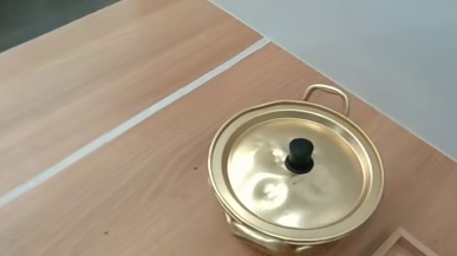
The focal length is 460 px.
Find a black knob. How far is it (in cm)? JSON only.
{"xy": [299, 159], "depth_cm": 42.9}
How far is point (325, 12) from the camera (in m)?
0.552
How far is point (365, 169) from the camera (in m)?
0.451
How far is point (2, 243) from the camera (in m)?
0.423
